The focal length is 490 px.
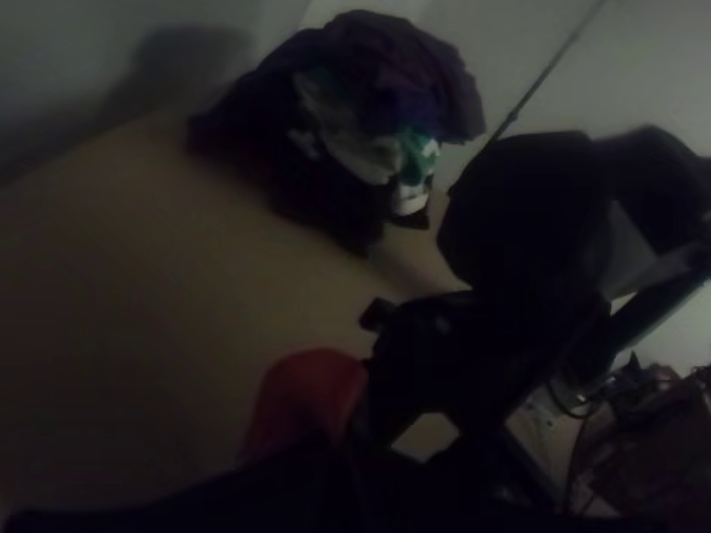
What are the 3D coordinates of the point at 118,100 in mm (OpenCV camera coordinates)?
(-393, -291, 716)

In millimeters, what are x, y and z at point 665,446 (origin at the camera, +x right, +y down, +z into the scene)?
(672, 363, 829)

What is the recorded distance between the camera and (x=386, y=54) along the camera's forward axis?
515 millimetres

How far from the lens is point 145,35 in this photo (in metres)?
0.663

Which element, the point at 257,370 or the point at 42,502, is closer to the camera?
the point at 42,502

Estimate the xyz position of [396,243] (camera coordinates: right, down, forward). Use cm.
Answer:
(5.7, -3.3, 68.0)

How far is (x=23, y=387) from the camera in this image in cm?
32.9

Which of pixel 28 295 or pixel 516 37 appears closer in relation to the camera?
pixel 28 295

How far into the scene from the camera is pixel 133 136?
58.2cm

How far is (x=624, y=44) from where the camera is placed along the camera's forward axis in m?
1.163

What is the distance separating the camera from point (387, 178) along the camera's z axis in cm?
59.9

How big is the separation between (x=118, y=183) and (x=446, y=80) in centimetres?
41.6

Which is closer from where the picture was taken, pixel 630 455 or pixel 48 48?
pixel 48 48

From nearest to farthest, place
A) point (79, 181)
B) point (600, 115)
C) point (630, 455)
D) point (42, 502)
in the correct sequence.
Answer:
point (42, 502) < point (79, 181) < point (630, 455) < point (600, 115)

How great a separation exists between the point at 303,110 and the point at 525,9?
57.49 inches

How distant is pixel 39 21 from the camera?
453 mm

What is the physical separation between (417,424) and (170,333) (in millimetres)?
272

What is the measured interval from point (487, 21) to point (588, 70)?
576 millimetres

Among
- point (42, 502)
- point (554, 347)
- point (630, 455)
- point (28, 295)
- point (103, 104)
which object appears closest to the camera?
point (554, 347)

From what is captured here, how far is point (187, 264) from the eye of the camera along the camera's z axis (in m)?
0.493

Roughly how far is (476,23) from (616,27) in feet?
2.154

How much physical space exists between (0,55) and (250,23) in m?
0.583

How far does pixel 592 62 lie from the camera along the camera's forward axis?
1.232 meters
